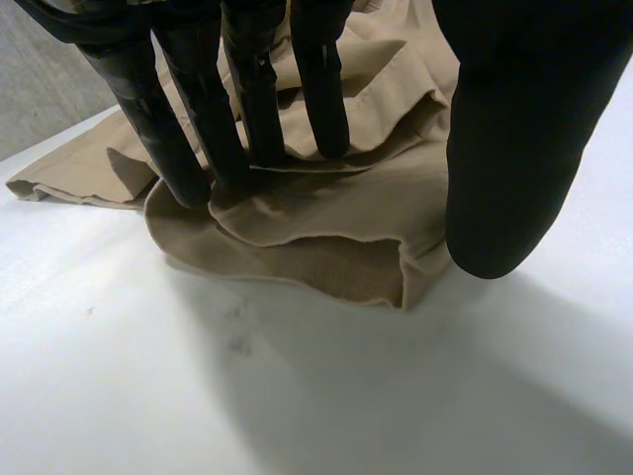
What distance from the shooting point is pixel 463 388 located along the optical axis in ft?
0.339

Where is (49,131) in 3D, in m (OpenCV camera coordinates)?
(-0.436, -0.179, 0.627)

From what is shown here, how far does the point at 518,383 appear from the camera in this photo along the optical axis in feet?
0.332

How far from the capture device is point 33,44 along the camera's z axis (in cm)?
58.2

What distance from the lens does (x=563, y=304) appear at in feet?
0.379

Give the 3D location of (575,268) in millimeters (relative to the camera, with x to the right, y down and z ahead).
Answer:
(83, 9, 125)

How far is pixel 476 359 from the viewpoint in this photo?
0.356 ft

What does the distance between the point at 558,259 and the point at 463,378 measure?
56mm

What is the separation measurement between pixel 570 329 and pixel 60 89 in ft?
2.471

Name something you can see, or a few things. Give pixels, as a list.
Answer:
- rumpled hem [325, 247]

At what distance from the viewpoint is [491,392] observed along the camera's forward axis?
0.101 m

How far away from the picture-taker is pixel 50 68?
0.603m

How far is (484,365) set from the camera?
0.351 feet
